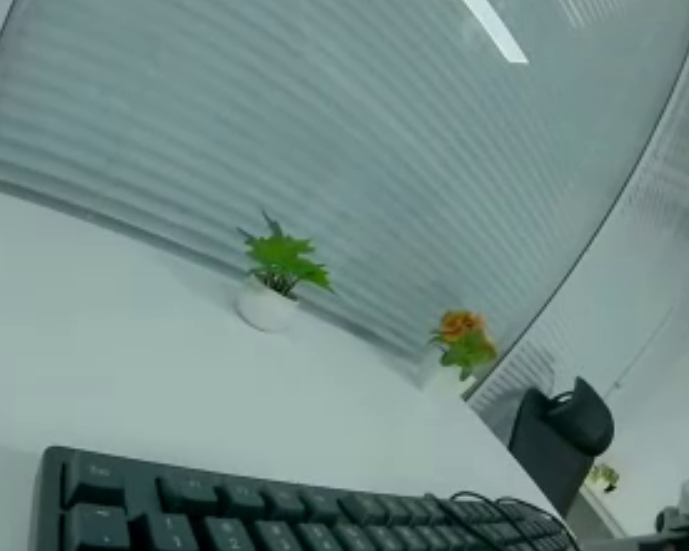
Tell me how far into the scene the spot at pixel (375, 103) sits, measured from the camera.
522 mm
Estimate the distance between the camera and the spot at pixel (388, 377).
586 mm
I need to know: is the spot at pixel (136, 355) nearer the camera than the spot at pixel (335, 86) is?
yep
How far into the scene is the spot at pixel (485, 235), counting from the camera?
780 mm
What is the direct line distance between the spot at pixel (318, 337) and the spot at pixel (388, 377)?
142 mm
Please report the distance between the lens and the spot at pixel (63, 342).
183 mm
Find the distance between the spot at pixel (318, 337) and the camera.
519 mm
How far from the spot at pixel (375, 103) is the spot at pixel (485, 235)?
368 mm
